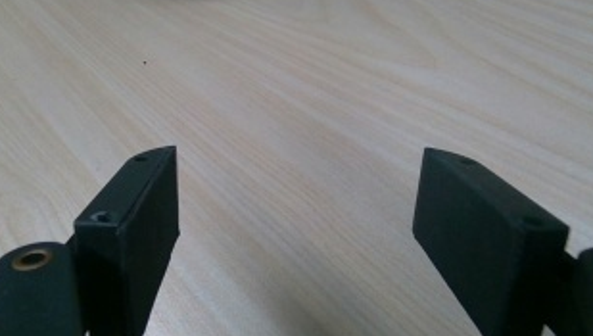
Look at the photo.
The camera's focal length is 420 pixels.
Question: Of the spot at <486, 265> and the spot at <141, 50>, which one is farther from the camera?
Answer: The spot at <141, 50>

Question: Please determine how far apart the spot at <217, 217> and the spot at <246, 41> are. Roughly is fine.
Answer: ~0.09 meters

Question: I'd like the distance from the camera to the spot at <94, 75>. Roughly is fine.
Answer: ~0.20 meters

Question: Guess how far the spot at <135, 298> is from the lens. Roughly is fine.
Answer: ~0.07 meters

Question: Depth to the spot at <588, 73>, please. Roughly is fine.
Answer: ~0.17 meters

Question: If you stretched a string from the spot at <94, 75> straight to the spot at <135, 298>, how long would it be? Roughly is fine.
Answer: ~0.16 meters

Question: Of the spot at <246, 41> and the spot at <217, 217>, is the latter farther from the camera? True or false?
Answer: False

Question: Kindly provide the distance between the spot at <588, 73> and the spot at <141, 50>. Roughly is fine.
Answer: ~0.20 meters

